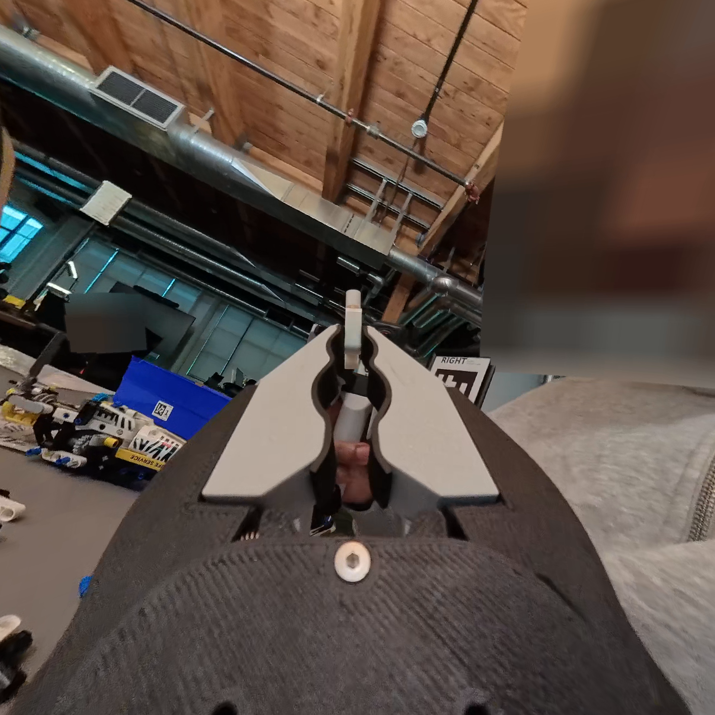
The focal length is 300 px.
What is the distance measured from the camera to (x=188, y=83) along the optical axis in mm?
3080

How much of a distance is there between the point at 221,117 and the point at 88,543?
3840mm

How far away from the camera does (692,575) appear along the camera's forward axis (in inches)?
5.28

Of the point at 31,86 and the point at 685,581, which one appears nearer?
the point at 685,581

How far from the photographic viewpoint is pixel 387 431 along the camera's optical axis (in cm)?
7.9

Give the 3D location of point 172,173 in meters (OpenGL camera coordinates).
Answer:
(-2.547, 2.537, -4.132)

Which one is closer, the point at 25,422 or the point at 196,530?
the point at 196,530

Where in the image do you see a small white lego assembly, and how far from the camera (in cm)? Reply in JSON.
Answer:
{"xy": [353, 329], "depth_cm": 13.9}

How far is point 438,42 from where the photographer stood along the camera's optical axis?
2.029 m

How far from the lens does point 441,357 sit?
950mm

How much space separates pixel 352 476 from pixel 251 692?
8.29 inches

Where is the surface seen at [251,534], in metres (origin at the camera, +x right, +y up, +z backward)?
(-0.021, -0.035, -0.060)

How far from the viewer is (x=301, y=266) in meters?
4.945

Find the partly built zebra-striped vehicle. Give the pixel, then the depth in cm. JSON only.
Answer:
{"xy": [100, 437], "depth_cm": 26.2}

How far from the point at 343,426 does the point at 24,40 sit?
4704 mm

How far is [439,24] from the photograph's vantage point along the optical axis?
1948 mm

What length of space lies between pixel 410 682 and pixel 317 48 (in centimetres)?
338.8

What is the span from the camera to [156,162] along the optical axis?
13.299 feet

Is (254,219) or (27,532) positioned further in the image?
(254,219)
